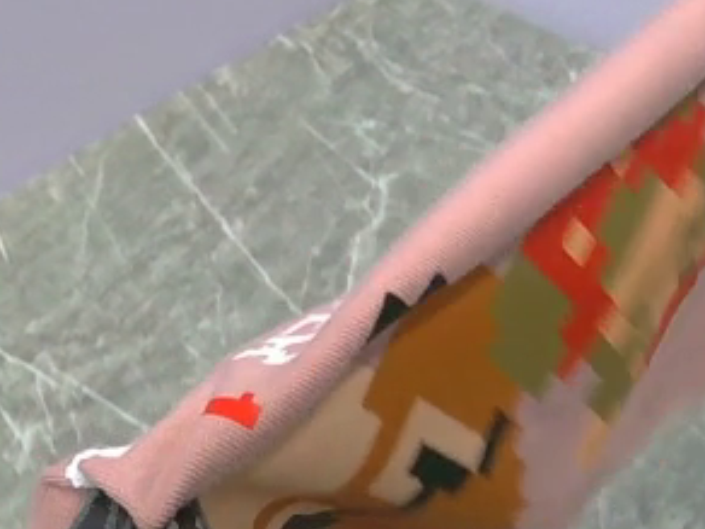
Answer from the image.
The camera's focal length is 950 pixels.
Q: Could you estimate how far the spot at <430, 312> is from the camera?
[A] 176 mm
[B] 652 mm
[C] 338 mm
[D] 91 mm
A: [A]
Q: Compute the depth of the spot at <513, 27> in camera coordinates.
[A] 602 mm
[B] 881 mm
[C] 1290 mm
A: [B]
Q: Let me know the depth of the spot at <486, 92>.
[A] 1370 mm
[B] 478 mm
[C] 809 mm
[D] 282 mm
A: [C]
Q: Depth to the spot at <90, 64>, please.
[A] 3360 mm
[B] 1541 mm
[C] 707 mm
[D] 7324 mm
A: [C]
